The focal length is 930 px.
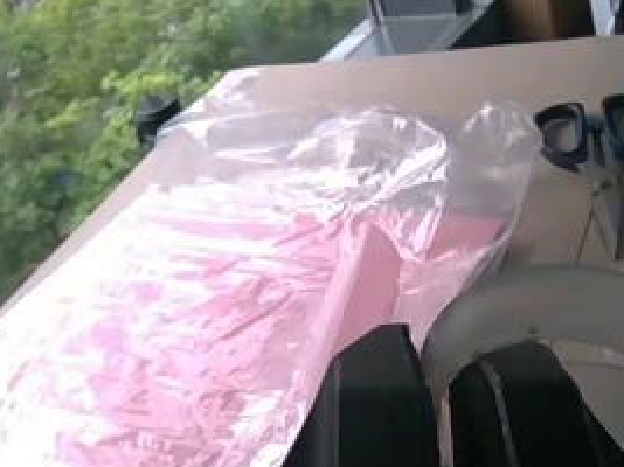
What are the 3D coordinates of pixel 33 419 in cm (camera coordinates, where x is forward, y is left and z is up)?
(47.2, 13.8, -9.4)

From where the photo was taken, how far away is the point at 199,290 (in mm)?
528

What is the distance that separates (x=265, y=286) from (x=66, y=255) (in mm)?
164

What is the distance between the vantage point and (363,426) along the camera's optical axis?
74mm

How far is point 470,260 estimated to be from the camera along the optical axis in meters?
0.478

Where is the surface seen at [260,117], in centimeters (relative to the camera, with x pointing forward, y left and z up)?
(63.2, 3.3, 7.5)

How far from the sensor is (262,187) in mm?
610

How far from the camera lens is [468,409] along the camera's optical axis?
0.081 m

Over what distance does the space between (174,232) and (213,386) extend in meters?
0.165

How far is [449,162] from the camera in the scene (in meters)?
0.509

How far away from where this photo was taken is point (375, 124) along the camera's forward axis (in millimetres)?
552

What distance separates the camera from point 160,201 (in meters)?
0.632

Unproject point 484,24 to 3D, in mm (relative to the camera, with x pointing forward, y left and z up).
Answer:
(1171, -213, 254)

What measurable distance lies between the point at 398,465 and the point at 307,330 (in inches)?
15.51

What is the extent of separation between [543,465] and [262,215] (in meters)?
0.513

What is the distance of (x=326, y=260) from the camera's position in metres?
0.516
